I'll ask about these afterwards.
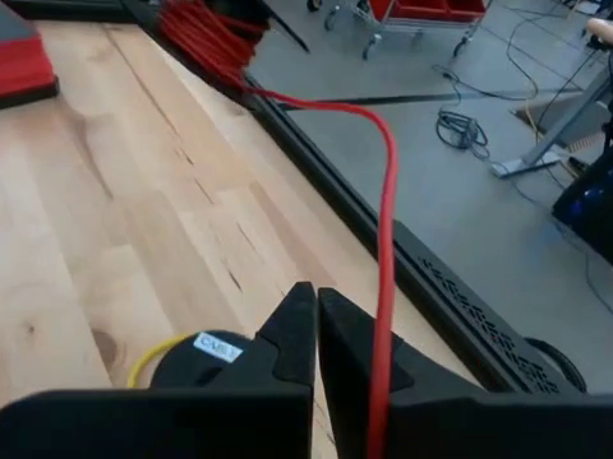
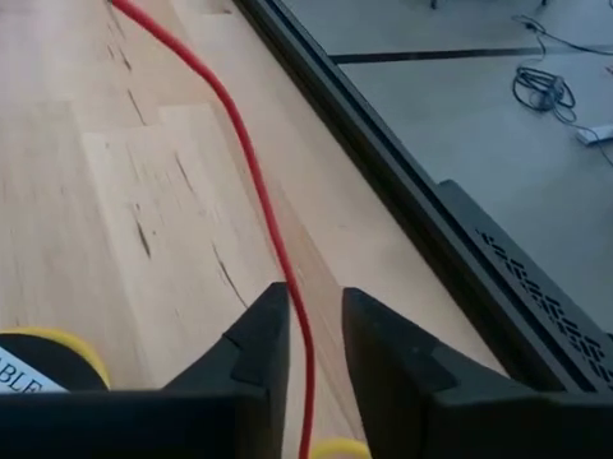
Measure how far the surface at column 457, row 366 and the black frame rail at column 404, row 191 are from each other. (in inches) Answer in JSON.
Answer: {"result_in": 6}
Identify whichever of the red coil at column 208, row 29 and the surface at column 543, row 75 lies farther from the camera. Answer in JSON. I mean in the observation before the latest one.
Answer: {"result": "surface at column 543, row 75"}
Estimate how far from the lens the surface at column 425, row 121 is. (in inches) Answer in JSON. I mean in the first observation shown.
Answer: {"result_in": 96}
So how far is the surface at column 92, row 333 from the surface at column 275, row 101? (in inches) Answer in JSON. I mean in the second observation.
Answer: {"result_in": 7}
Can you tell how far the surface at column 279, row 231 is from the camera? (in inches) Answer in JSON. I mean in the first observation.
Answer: {"result_in": 14}
